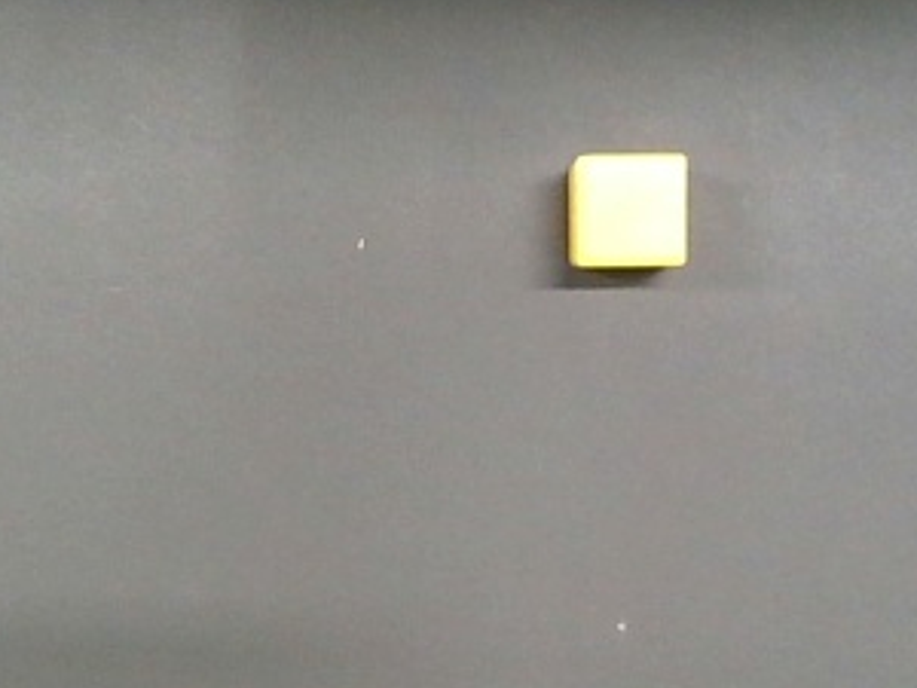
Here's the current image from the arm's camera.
In reality, the yellow block @ (628, 200) is 5.3cm wide.
